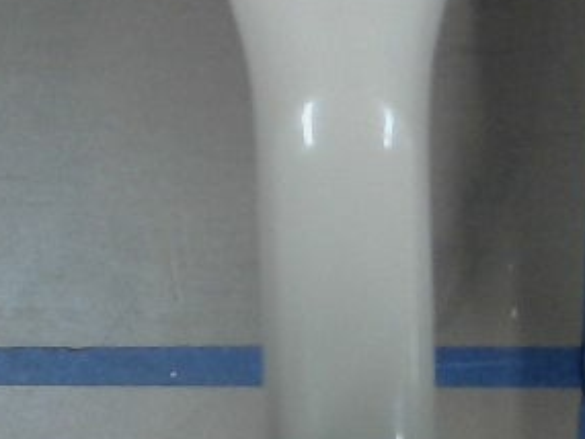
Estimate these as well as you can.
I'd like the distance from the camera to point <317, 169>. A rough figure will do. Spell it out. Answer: One hundred twenty-three millimetres.
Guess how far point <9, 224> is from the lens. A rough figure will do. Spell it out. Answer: Two hundred twelve millimetres.
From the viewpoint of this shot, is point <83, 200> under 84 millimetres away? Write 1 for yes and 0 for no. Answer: 0
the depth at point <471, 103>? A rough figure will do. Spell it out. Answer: One hundred ninety-seven millimetres.
